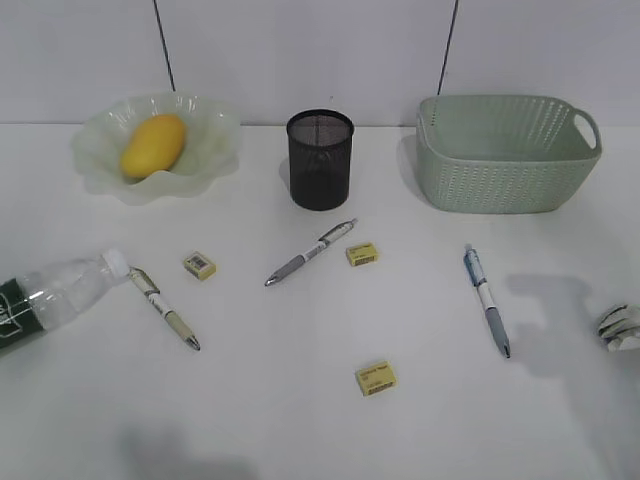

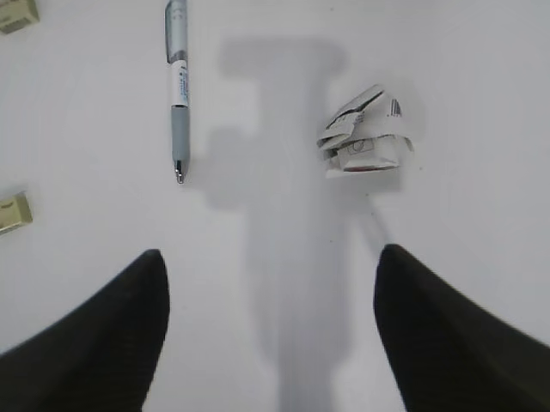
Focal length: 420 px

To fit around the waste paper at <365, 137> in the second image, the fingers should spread 5.5 centimeters.
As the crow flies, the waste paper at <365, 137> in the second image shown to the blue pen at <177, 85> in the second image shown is 13.3 centimeters.
